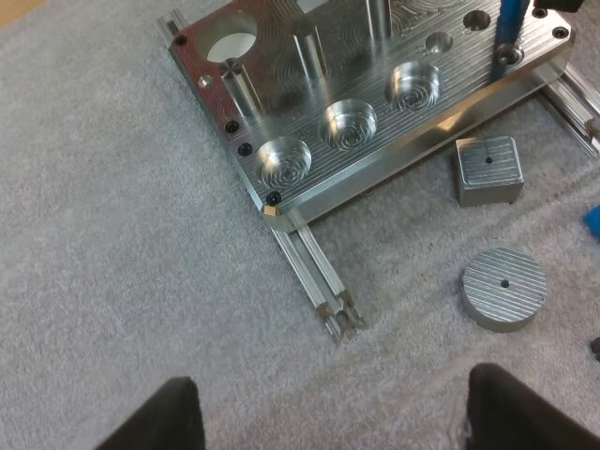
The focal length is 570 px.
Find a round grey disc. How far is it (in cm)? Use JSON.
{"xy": [504, 292], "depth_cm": 36.0}
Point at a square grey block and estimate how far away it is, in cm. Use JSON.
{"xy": [488, 166], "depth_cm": 39.2}
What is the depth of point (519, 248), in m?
0.396
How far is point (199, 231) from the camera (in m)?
0.450
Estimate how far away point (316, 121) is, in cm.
40.0
